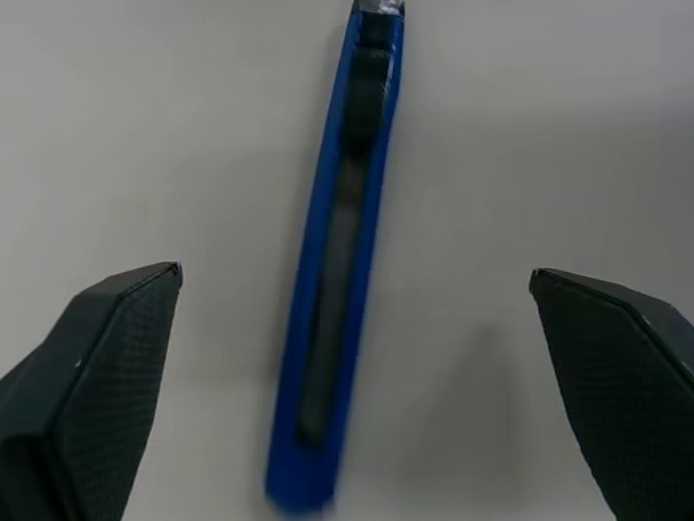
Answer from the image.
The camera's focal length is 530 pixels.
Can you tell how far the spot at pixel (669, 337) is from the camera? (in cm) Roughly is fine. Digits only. 7
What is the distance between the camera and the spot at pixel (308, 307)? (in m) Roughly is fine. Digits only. 0.11
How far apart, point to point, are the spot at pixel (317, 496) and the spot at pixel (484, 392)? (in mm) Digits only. 41
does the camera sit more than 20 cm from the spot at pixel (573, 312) no
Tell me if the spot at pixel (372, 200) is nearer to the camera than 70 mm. no
